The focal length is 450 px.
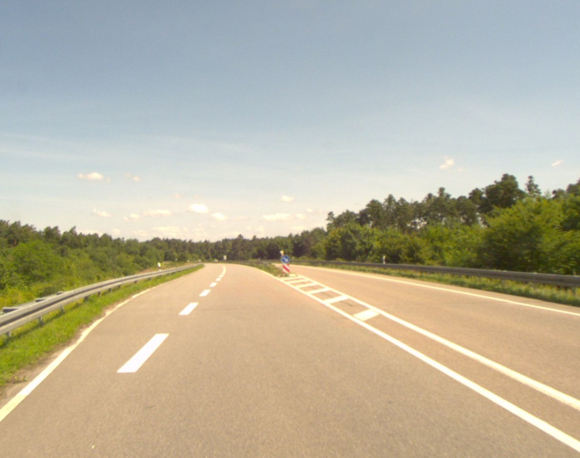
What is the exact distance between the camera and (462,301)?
14.9m

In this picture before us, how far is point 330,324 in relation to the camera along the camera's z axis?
10776 mm

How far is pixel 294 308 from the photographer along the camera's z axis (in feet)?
46.1

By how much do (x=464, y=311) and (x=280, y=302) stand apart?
583 cm

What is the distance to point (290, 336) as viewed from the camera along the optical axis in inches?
368

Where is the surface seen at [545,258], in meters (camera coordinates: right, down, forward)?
(12.00, 1.49, 23.32)

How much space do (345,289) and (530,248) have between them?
9704mm

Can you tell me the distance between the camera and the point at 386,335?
927cm

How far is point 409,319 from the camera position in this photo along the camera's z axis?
1141 cm

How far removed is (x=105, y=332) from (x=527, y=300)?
492 inches

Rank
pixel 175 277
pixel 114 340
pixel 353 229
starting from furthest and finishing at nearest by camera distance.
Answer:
pixel 353 229 > pixel 175 277 > pixel 114 340

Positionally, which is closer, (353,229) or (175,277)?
(175,277)

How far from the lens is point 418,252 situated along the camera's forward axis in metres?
40.5

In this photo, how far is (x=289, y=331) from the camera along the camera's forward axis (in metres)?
9.84

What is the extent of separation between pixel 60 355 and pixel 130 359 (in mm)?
1348

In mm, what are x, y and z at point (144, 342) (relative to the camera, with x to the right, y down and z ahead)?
(-2980, 2274, 8695)

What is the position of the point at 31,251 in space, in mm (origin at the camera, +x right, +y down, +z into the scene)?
(-43670, 3746, 70796)

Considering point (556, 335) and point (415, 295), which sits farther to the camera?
point (415, 295)

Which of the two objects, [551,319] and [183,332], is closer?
[183,332]

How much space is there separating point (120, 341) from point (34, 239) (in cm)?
7857

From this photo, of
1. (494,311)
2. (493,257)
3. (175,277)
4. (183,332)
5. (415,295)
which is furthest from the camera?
(175,277)

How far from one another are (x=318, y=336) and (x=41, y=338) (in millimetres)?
5520

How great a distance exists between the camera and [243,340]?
877cm
